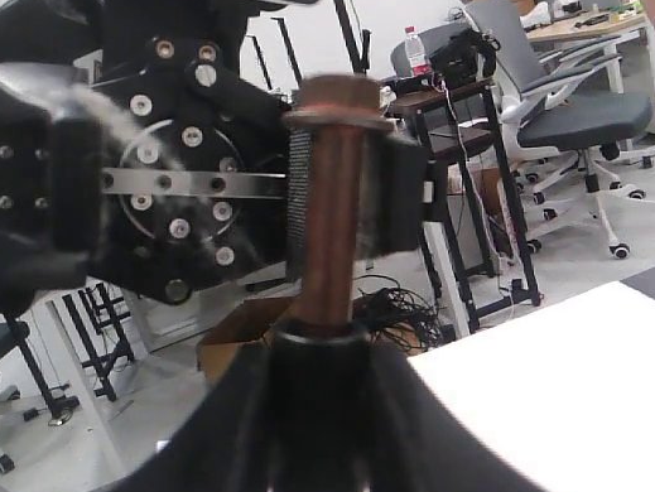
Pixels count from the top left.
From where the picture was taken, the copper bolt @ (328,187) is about 0.11 m away.
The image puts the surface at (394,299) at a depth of 2.26 m.
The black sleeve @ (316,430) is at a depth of 0.11 m.
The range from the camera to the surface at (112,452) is 2.04 m.
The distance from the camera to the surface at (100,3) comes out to 0.19 m.
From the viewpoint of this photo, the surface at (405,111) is 2.04 m away.
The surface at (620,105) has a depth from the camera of 2.55 m.
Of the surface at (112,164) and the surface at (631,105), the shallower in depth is the surface at (112,164).
